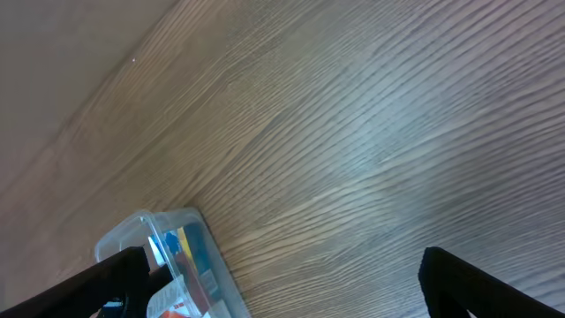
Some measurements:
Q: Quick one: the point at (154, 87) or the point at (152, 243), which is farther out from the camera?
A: the point at (154, 87)
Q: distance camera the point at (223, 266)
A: 434 millimeters
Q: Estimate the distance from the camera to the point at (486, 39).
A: 286 millimeters
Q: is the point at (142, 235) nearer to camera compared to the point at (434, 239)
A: no
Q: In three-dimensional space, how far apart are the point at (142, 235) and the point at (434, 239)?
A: 381 millimeters
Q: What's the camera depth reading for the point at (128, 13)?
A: 435 millimeters
